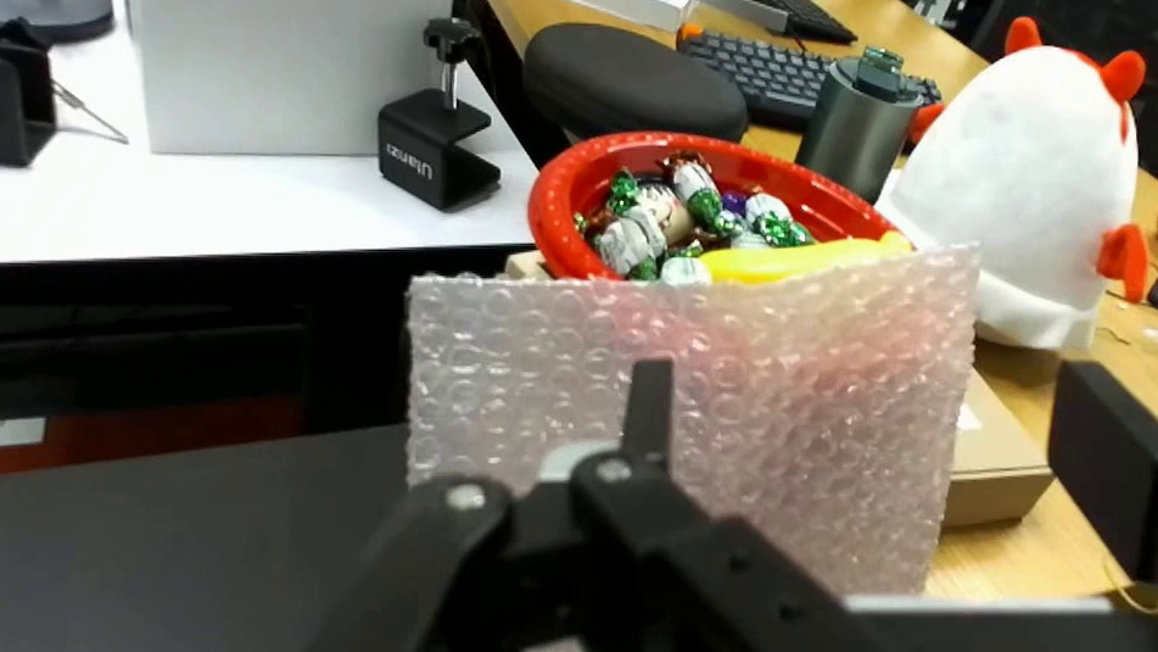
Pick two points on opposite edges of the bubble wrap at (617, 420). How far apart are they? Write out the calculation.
Real span ≈ 18.9 cm
Edge pixels: (410, 420), (955, 420)
Apparent span = 955 − 410 = 545 px
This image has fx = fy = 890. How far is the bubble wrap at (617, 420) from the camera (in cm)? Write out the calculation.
Distance = focal length × real span / apparent span = 890 × 18.9 / 545 = 30.9 cm
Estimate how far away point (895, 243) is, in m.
0.367
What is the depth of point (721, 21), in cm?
113.5
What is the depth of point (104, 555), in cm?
36.3
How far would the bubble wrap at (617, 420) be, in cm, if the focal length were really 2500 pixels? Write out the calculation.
Distance = focal length × real span / apparent span = 2500 × 18.9 / 545 = 86.7 cm
